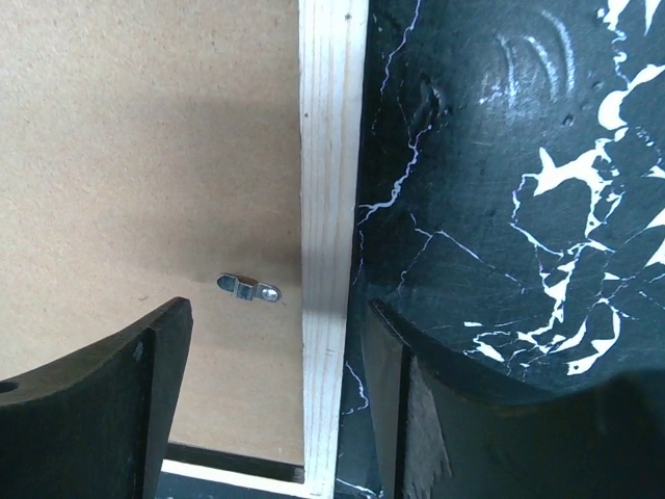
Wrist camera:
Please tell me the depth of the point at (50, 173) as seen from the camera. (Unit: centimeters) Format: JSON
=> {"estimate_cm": 14.3}
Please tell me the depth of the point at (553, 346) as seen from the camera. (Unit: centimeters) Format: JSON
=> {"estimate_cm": 17.2}
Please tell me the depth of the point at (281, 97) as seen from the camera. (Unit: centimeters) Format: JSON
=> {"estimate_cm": 12.0}
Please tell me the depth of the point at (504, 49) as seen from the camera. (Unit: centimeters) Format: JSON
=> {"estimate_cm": 11.4}
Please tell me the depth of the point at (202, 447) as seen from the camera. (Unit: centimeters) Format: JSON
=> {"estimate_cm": 23.9}
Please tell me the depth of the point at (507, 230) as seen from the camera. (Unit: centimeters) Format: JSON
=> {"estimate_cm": 14.5}
